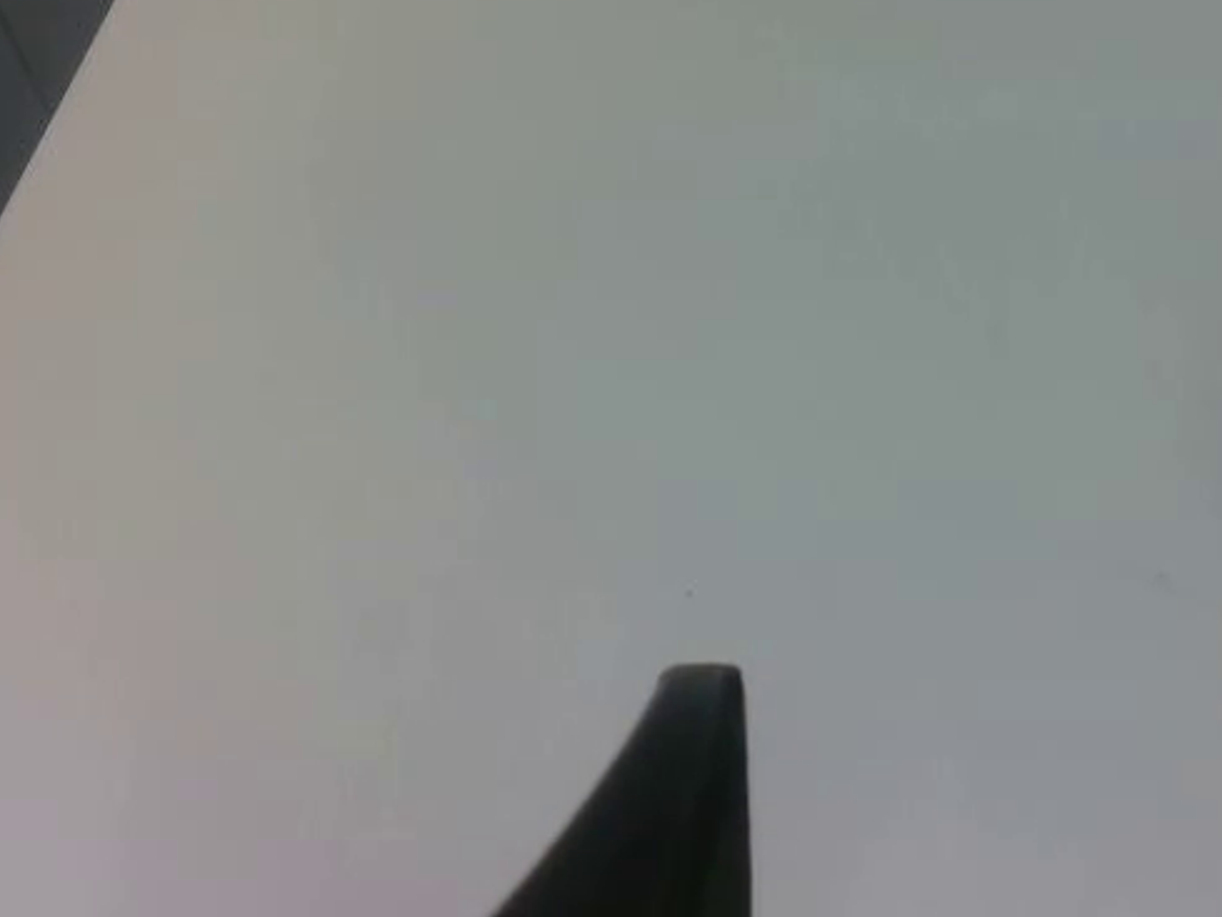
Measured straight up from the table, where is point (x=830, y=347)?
Roughly 0.0 centimetres.
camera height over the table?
Roughly 38.8 centimetres.
